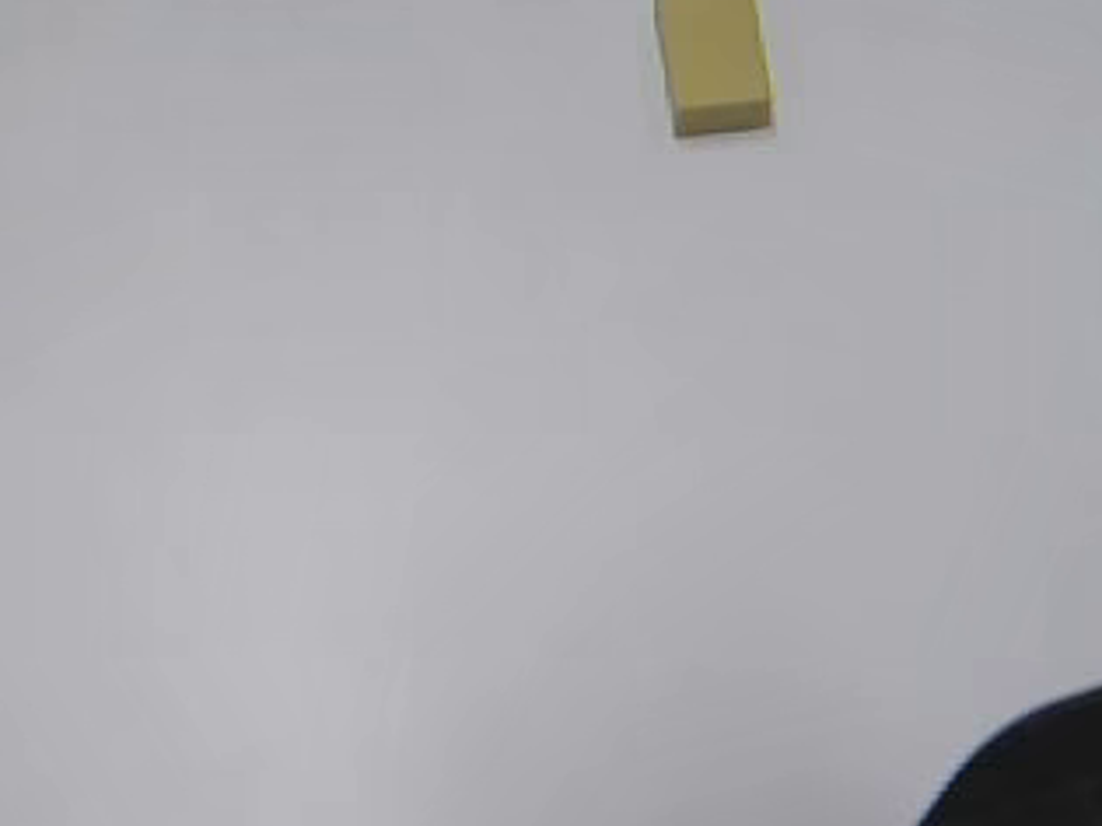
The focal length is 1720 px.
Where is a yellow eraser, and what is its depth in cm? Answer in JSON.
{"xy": [711, 22], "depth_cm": 37.3}
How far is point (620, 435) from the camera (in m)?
0.352
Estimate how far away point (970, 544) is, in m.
0.345
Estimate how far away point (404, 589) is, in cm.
33.9
